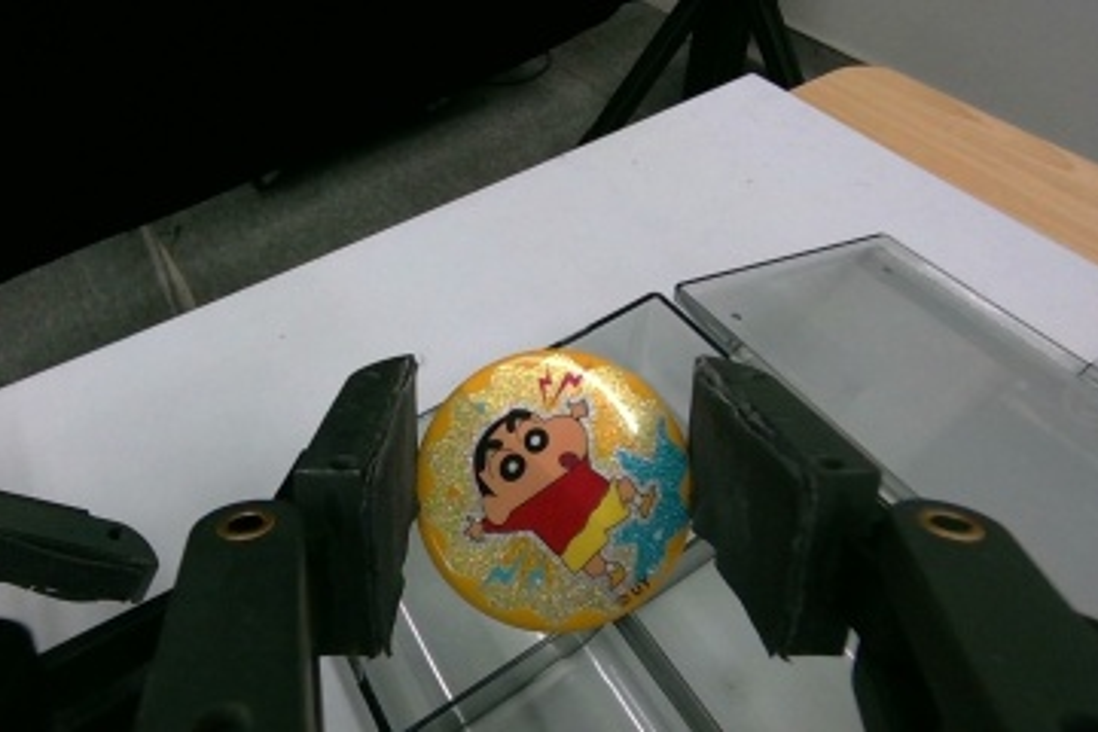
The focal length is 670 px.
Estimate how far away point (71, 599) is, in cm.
15.0
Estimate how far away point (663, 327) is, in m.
0.202
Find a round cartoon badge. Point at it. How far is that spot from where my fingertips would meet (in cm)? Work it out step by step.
Where the fingertips would meet: at (548, 404), depth ≈ 11.2 cm
Round cartoon badge: at (553, 483), depth ≈ 8.6 cm
Ahead = object depth - fingertip depth = 8.6 - 11.2 = -2.6 cm
Right of the fingertips ≈ -0.1 cm
Down from the fingertips ≈ 0.9 cm
Total distance = √(ahead² + right² + down²) = √((-2.6)² + (-0.1)² + 0.9²) = 2.8 cm
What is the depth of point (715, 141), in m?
0.314
